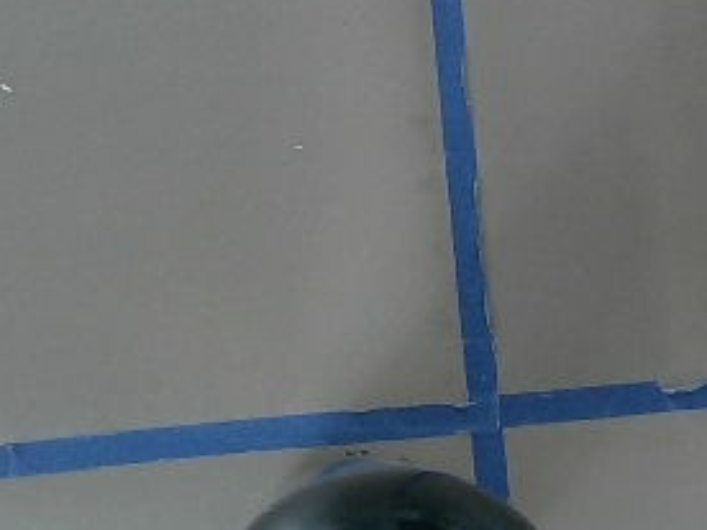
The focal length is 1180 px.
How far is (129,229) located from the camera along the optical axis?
1.196ft

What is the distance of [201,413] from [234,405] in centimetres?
1.0

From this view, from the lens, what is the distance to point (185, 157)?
0.367 m

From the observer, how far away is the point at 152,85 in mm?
369

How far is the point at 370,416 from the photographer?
36.1 cm

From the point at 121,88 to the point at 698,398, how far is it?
0.203m

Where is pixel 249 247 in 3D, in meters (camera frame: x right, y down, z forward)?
(-0.032, -0.006, 0.365)

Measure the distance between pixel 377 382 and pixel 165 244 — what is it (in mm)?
78

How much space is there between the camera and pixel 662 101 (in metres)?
0.373

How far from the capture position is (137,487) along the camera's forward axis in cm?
35.7

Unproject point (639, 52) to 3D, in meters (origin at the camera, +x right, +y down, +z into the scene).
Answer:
(0.091, -0.068, 0.375)

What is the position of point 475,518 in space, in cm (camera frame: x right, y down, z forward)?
(2.1, 4.4, 20.7)

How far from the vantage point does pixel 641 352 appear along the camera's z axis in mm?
366

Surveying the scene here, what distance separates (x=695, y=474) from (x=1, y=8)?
25.9cm

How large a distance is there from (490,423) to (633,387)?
0.046m

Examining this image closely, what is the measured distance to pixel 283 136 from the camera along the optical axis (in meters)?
0.369

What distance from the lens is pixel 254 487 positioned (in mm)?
358

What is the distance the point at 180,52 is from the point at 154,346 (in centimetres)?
9.2
